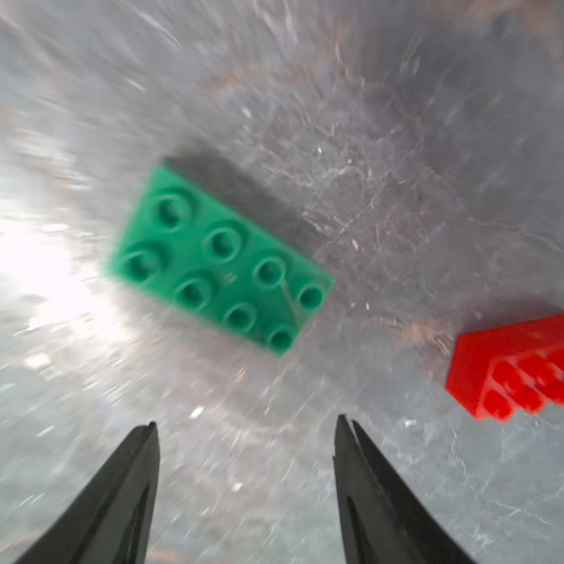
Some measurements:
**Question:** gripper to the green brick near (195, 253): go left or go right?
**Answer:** Pretty sure it's left.

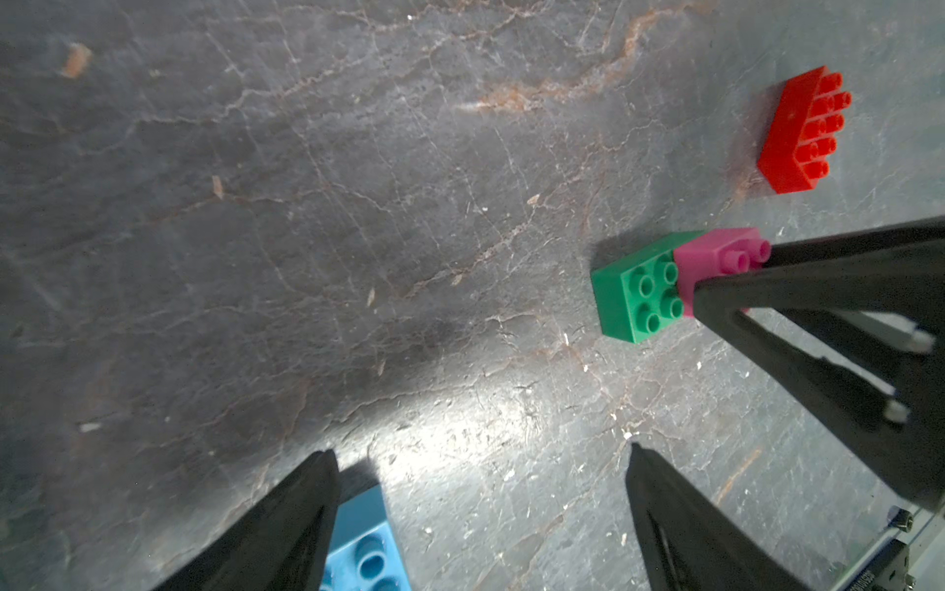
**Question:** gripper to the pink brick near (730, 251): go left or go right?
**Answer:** Pretty sure it's right.

